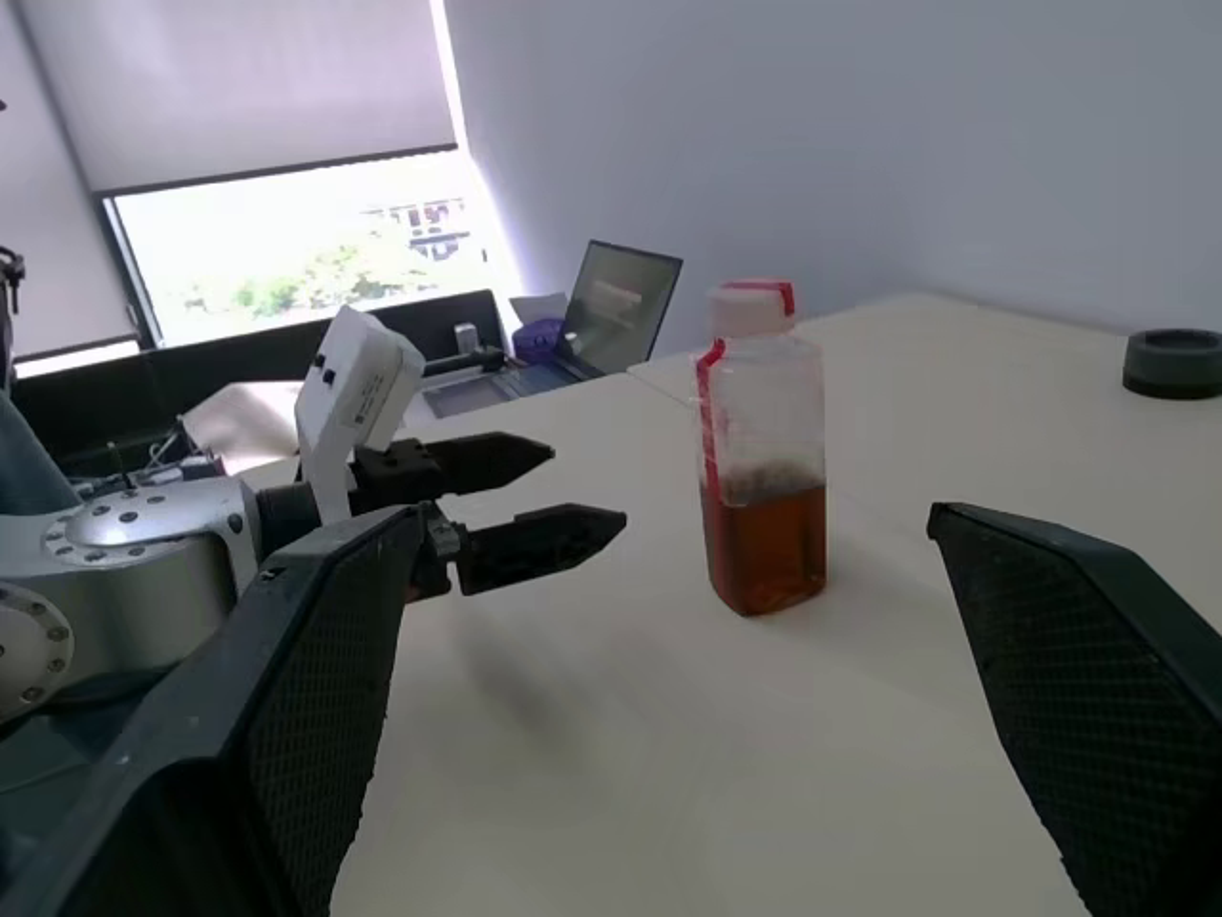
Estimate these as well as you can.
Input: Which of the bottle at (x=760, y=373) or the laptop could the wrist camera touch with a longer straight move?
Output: The laptop.
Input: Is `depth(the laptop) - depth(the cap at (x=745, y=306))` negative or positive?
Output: Positive.
